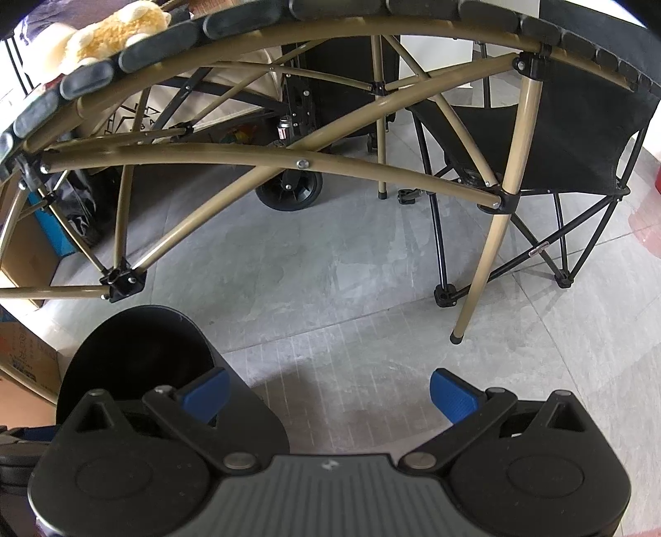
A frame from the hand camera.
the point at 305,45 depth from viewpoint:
41.7 centimeters
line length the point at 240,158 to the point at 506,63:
21.8 centimeters
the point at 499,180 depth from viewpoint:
27.6 centimeters
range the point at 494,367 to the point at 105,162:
58.6 centimeters
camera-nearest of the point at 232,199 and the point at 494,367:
the point at 232,199
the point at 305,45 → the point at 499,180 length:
43.0 centimeters
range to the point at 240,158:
18.3 centimeters
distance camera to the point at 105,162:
14.9 centimeters
